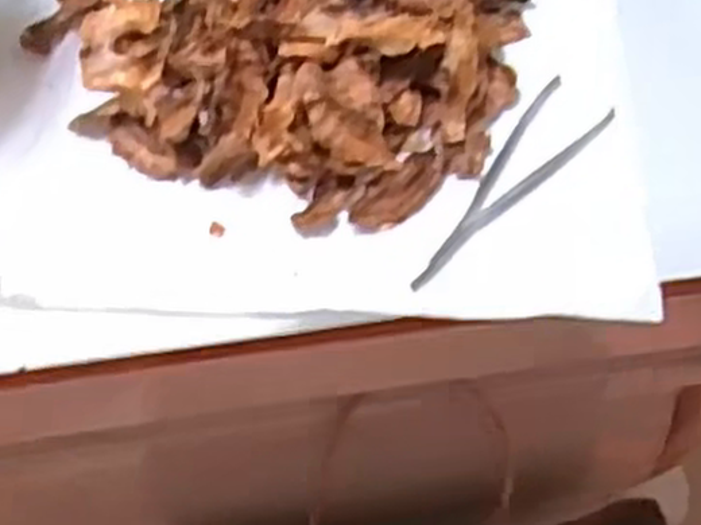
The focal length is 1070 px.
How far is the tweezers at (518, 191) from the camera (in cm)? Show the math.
Opposite edges: (411, 290), (614, 109)
Actual size parallel to the image plane ≈ 7.5 cm
Apparent size = √((614 − 411)² + (290 − 109)²) = 272 px
Distance = focal length × actual size ÷ apparent size = 1070 × 7.5 ÷ 272 = 29.5 cm
